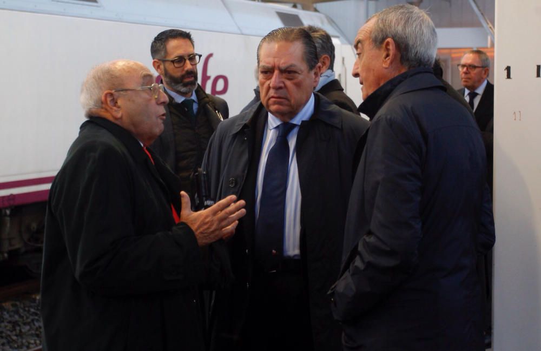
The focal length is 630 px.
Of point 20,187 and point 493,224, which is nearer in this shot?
point 493,224

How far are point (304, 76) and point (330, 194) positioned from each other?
0.49 meters

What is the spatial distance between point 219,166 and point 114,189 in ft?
2.63

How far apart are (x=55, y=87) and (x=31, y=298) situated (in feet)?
6.17

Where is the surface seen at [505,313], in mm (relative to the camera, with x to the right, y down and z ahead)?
(927, 548, 2510)

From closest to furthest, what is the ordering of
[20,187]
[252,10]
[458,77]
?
[20,187] → [252,10] → [458,77]

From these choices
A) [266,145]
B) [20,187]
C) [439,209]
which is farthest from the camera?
[20,187]

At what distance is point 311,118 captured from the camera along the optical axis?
8.45ft

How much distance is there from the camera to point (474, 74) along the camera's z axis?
209 inches

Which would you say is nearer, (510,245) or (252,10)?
(510,245)

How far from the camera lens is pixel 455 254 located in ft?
6.12

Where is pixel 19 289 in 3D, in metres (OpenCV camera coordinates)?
(-2.31, 1.05, 5.84)

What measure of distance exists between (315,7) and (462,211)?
9.19 m

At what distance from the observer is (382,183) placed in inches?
71.2

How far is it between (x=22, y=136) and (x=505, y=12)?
13.1 feet

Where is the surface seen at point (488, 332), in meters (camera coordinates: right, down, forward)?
(1.44, 1.04, 4.20)

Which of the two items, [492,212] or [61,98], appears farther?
[61,98]

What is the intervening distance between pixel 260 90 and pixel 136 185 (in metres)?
0.74

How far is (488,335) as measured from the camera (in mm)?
4164

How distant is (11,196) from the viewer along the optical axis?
509cm

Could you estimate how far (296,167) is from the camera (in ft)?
8.20

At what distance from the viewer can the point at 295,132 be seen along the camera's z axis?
8.44 feet

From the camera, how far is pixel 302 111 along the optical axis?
2.58 meters
